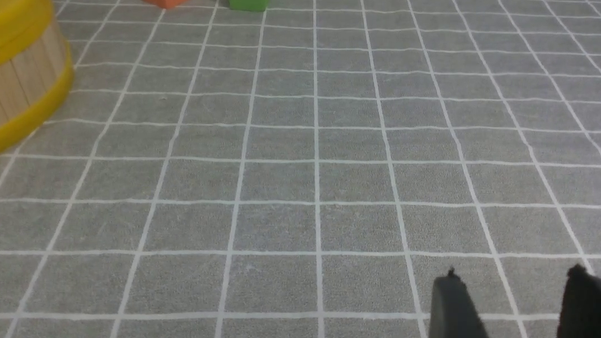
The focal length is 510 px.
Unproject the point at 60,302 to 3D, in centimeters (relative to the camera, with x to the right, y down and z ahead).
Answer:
(-12.1, 6.7, 25.9)

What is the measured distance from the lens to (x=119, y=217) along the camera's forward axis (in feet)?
0.996

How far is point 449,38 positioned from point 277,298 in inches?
12.92

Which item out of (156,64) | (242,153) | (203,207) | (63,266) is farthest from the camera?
(156,64)

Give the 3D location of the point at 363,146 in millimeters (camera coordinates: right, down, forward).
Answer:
(44, -15, 354)

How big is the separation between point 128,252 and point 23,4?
179mm

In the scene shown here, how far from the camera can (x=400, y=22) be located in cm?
50.6

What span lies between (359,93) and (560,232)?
18.4cm

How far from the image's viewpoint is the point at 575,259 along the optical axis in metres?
0.277

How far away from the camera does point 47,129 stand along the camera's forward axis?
36.9 centimetres

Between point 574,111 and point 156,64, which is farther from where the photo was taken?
point 156,64

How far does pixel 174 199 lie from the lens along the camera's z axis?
0.316 meters

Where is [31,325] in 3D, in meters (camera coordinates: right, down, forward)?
(-0.130, 0.076, 0.249)

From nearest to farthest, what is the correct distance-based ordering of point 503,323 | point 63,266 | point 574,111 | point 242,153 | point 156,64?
point 503,323 → point 63,266 → point 242,153 → point 574,111 → point 156,64

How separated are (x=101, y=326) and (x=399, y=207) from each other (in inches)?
6.92

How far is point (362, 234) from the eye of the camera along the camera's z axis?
0.292 m

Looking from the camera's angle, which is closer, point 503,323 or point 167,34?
point 503,323

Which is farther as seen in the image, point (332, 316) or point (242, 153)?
point (242, 153)

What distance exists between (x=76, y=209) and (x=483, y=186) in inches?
9.84

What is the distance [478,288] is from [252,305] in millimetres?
117

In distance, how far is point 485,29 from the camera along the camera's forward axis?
1.624ft

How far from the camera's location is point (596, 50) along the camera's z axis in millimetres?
464

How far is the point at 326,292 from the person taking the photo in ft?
0.858
